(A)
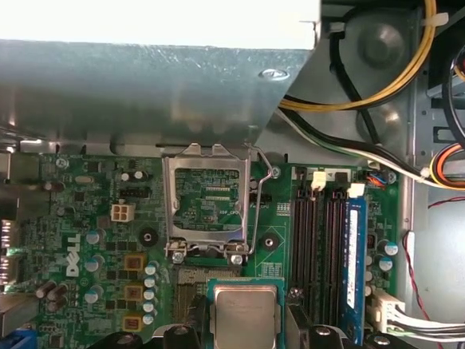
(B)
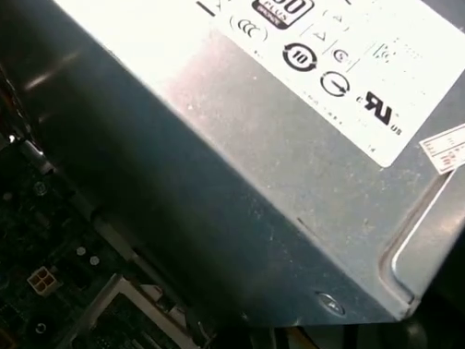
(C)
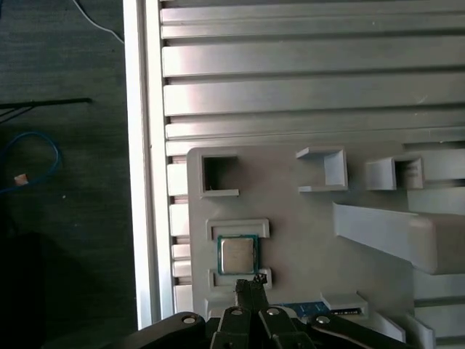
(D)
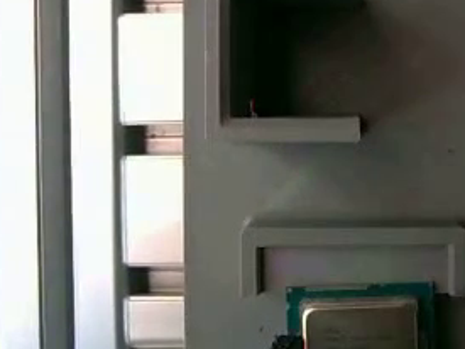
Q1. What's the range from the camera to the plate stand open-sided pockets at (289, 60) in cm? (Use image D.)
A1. 18.0cm.

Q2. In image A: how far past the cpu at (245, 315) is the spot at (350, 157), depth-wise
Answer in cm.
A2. 5.4cm.

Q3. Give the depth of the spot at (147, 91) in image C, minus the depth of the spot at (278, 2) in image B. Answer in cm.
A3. 21.7cm.

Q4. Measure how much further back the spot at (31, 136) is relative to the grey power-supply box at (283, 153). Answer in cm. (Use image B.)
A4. 12.8cm.

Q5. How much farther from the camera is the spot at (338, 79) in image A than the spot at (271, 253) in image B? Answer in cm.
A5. 13.9cm.

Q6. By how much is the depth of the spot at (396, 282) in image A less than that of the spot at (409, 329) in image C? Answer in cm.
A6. 6.5cm.

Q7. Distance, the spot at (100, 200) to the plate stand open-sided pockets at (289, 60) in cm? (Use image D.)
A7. 6.8cm.

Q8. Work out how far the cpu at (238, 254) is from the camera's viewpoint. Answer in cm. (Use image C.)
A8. 26.5cm.

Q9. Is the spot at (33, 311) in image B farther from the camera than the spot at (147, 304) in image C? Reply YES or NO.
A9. NO.

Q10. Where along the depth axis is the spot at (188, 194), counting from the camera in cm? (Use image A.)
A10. 19.4cm.

